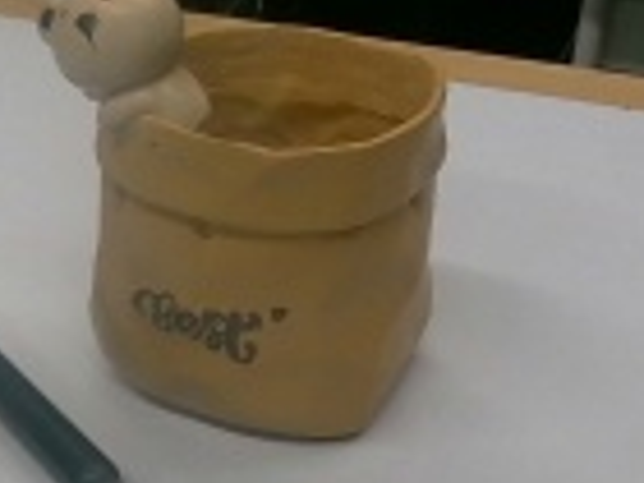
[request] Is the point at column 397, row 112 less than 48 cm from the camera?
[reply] Yes
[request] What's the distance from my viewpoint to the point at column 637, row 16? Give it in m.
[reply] 1.650 m
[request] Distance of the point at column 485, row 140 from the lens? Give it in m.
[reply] 0.390 m
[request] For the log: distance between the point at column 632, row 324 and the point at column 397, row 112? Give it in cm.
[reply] 9.5 cm
